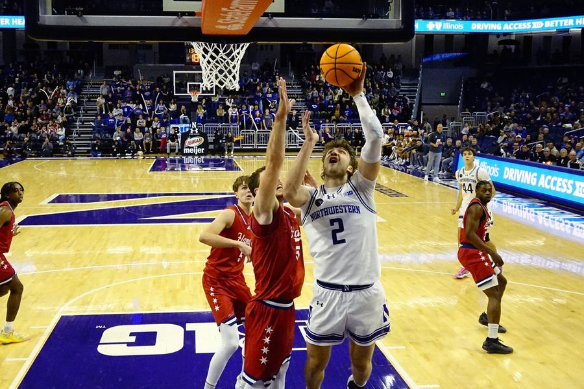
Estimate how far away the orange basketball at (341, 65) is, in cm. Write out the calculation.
Edges: (341, 43), (341, 87)
Physical size ≈ 30.3 cm
Size in the image = 87 - 43 = 44 px
Focal length ≈ 630 px
Distance = focal length · physical size / size in the image = 630 · 30.3 / 44 = 433.8 cm
